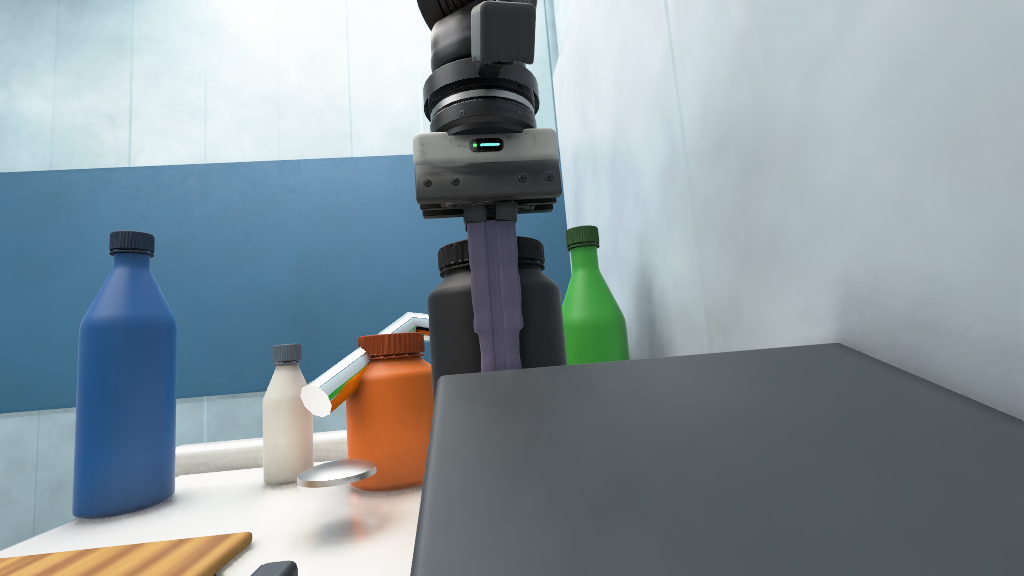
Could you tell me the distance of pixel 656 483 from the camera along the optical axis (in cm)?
12.7

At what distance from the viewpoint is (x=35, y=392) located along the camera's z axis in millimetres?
1307

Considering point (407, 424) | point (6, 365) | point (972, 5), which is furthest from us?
point (6, 365)

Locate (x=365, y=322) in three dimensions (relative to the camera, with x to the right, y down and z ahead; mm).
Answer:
(-439, 103, 1400)

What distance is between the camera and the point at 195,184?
4.648 feet

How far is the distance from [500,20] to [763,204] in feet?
0.60

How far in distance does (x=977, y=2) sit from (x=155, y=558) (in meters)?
0.44

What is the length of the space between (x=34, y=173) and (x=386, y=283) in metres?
1.09

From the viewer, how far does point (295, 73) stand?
149.2 cm

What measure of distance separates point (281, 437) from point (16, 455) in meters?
1.47

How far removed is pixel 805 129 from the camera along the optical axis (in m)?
0.23

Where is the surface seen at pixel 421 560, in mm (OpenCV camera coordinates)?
(-20, 61, 105)

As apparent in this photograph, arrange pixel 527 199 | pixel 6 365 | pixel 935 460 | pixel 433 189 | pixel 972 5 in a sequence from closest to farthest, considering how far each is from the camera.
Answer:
pixel 935 460 < pixel 972 5 < pixel 433 189 < pixel 527 199 < pixel 6 365

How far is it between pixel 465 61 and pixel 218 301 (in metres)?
1.42

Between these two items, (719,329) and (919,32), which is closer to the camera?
(919,32)

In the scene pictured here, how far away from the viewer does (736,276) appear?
0.30 meters

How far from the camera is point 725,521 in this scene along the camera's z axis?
112mm

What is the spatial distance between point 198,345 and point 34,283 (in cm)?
49.9

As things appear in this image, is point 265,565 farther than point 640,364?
No

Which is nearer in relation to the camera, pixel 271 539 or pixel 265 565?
pixel 265 565

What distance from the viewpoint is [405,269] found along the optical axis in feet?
4.69

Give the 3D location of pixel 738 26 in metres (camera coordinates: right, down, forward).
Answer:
(0.138, -0.159, 0.284)

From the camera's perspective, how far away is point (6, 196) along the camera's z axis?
1371 millimetres
